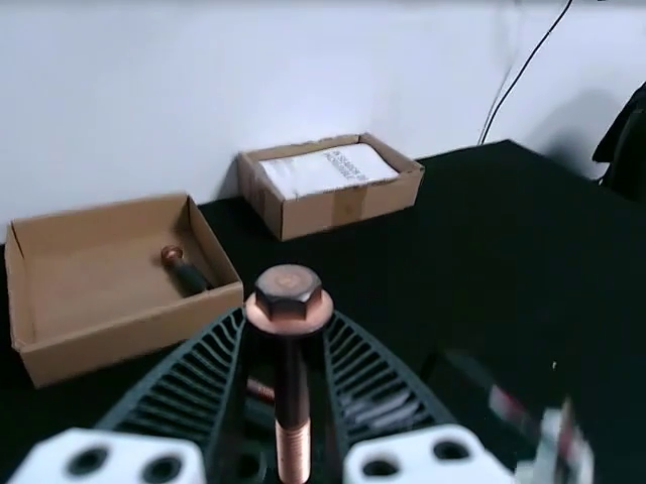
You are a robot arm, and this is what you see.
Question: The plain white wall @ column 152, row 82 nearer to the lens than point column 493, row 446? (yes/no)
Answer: No

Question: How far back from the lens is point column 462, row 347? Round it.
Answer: 37 cm

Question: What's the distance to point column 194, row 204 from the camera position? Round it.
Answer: 43 cm

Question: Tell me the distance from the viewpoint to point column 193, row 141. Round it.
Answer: 46 cm

